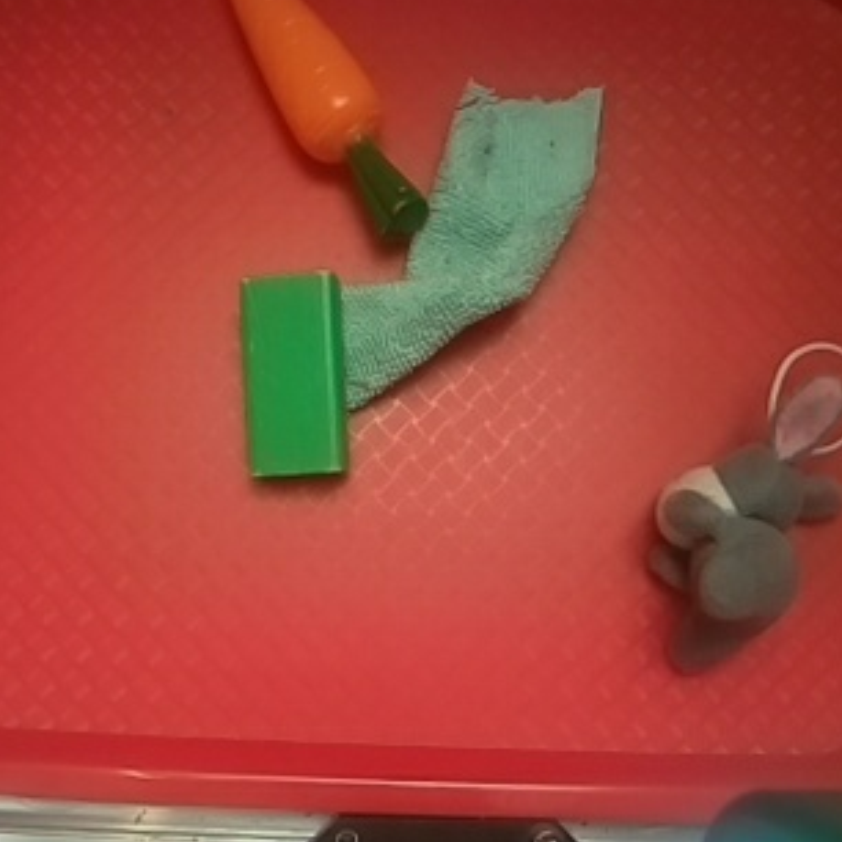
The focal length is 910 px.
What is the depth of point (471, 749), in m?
0.29
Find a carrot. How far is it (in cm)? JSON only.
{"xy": [328, 100], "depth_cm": 29.5}
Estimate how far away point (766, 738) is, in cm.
29.3
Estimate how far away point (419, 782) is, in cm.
28.1
